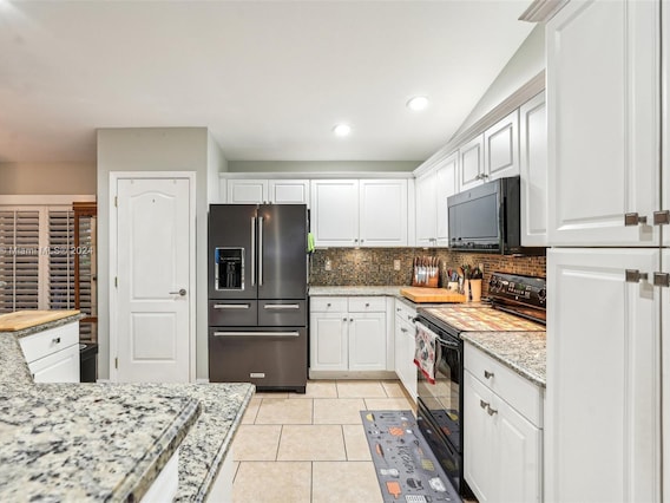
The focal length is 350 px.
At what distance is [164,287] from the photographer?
3.27 meters

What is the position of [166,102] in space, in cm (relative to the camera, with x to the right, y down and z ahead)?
(-143, -127, 291)

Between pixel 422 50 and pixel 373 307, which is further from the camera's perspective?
pixel 373 307

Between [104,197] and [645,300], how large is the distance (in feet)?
12.5

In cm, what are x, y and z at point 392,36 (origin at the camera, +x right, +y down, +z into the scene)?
(38, -145, 237)

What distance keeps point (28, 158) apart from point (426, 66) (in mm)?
4321

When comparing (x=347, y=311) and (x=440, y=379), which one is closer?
(x=440, y=379)

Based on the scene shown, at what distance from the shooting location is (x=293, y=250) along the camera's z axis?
3.32m

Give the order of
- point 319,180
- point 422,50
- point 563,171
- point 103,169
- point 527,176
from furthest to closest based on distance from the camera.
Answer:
point 319,180, point 103,169, point 422,50, point 527,176, point 563,171

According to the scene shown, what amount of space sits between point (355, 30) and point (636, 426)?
95.7 inches

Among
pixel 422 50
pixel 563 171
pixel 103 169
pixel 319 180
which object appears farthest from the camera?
pixel 319 180

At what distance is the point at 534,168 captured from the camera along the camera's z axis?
1.92m

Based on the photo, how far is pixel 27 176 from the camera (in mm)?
3899

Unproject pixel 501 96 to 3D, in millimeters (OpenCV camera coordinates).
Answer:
(1283, -1198, 2763)

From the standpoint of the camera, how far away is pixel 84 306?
12.6 ft

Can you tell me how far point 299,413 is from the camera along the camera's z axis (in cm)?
292

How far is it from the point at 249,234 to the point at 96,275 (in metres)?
1.81

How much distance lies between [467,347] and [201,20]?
8.29 feet

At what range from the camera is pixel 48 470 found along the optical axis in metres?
0.37

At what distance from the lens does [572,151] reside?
1130 mm

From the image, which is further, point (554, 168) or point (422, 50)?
point (422, 50)

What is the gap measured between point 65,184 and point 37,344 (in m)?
2.97

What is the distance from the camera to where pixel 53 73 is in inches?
99.6
